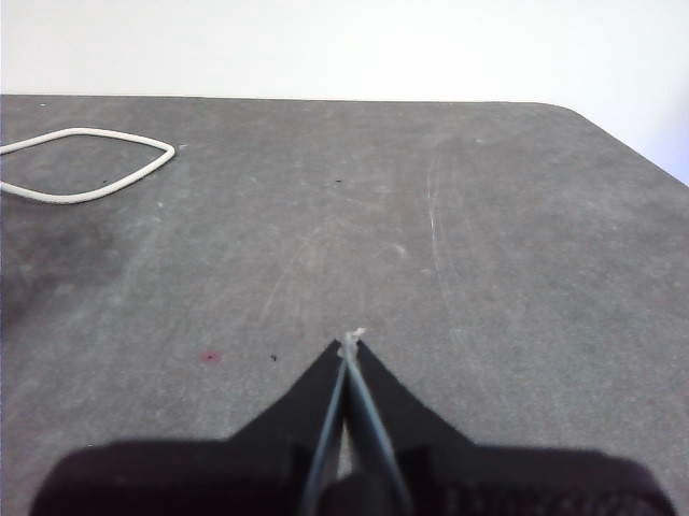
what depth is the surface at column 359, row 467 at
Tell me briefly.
108 mm.
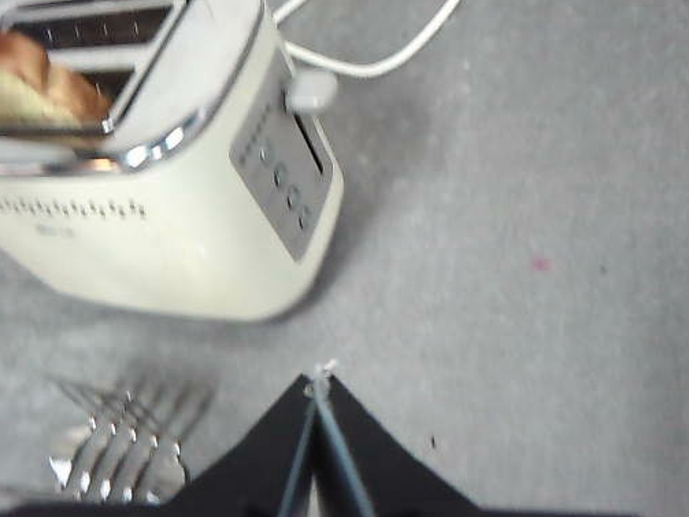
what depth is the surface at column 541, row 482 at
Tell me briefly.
336 mm.
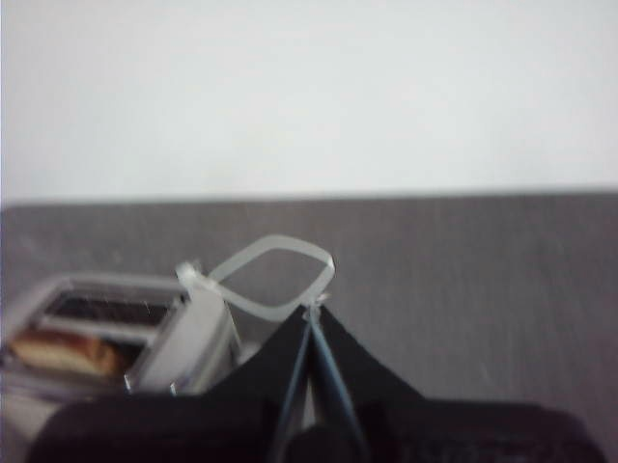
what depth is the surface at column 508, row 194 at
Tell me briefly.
826 mm.
